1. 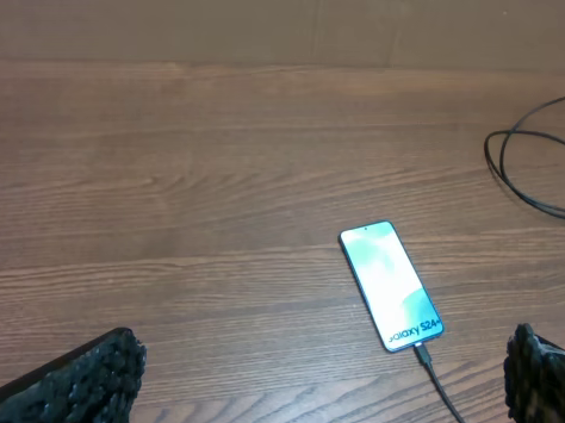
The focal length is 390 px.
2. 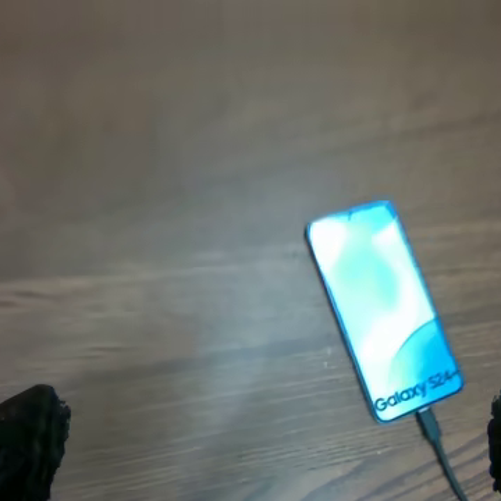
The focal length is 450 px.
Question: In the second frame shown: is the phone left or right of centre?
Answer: Right.

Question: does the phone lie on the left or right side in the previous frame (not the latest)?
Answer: Right.

